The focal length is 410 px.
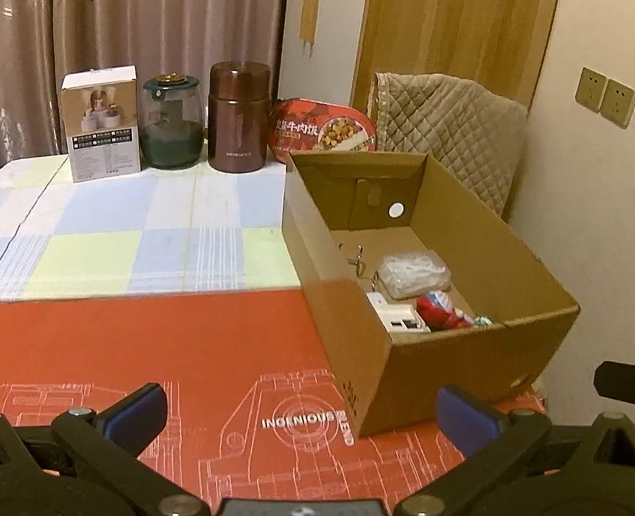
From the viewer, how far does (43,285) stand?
449 millimetres

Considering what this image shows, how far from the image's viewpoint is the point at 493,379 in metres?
0.355

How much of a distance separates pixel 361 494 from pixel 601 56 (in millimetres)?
975

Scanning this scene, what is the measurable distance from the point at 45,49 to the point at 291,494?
1.632 metres

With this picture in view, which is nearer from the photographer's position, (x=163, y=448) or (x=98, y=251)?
(x=163, y=448)

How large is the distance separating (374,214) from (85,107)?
506mm

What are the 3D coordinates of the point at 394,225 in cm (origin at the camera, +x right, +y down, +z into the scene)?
(12.0, -5.1, 64.2)

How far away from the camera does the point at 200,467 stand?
1.005 feet

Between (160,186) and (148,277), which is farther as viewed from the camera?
(160,186)

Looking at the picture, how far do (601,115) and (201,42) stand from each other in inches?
51.33

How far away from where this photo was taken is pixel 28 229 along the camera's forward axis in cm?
53.1

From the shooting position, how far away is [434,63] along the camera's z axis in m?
0.820

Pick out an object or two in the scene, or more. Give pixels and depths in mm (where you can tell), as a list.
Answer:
- checked cloth (91, 229): 554 mm
- red meal tub (322, 126): 743 mm
- white carton (103, 123): 618 mm
- green glass jar (172, 123)
- red printed sheet (119, 351): 392 mm
- brown flask (239, 118): 684 mm

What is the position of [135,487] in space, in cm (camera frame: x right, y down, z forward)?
(-3.2, 4.0, 6.0)

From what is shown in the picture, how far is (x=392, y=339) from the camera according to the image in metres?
0.277

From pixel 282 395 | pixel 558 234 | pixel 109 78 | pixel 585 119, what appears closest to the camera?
pixel 282 395

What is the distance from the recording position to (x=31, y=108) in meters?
1.294

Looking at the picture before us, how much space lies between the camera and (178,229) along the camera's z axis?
0.576 m
